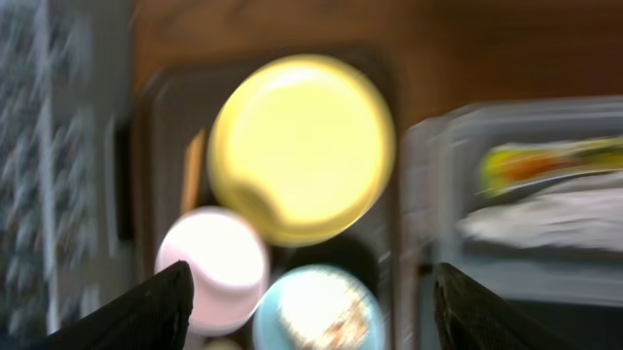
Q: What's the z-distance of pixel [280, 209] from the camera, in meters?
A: 0.347 m
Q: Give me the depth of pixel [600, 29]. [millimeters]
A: 282 mm
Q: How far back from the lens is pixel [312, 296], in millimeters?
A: 337 mm
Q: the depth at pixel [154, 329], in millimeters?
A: 74 mm
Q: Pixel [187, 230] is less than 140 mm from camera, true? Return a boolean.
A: false
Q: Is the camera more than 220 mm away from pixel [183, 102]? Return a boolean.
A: true
